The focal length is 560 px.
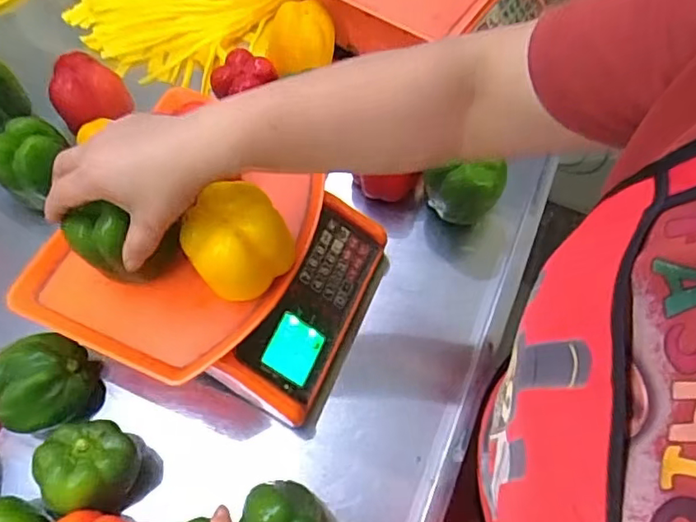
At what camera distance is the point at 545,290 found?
33.3 cm

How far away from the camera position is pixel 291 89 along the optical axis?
0.393 m

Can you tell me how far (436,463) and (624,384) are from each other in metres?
0.321

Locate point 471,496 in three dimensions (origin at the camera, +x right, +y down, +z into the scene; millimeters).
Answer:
(121, 231, 546)

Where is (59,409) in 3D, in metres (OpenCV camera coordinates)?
(-0.280, 0.144, 0.542)

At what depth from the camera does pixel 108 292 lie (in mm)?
508

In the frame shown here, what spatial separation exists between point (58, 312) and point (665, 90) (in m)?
0.489

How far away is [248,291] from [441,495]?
27.7cm

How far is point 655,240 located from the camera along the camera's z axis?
0.271 meters

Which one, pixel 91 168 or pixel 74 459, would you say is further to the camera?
pixel 74 459

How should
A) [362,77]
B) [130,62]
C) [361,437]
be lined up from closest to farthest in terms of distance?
[362,77], [361,437], [130,62]

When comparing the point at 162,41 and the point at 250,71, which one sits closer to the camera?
the point at 250,71

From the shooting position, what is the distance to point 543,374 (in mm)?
307

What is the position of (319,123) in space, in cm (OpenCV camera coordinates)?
(-2.0, -9.6, 38.9)

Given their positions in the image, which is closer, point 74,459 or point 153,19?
point 74,459

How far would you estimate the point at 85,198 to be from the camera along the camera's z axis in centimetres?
40.5

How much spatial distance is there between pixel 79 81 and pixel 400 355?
0.575 metres

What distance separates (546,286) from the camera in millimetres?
334

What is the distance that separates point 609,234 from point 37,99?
1.008 metres

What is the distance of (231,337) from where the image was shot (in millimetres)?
486

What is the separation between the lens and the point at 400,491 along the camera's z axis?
0.545 metres

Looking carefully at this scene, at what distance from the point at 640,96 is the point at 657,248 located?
0.085 metres

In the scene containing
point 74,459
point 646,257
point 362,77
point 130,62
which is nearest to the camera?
point 646,257
